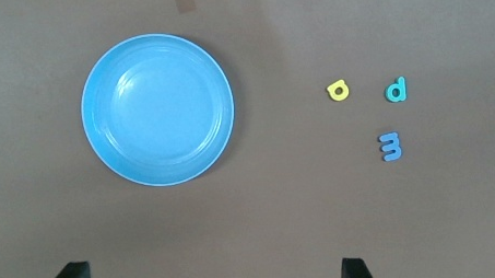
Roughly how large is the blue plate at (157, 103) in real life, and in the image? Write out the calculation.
Physical span ~ 19.8 cm
Opposite edges: (157, 34), (157, 185)
Span in pixels = 185 - 34 = 151 px
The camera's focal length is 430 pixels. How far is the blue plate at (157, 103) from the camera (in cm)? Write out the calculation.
Depth = focal length * physical span / span in pixels = 430 * 19.8 / 151 = 56.4 cm
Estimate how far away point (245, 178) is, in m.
0.58
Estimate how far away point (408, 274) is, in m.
0.59
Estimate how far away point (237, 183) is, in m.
0.58
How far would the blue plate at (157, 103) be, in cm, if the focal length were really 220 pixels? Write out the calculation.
Depth = focal length * physical span / span in pixels = 220 * 19.8 / 151 = 28.8 cm
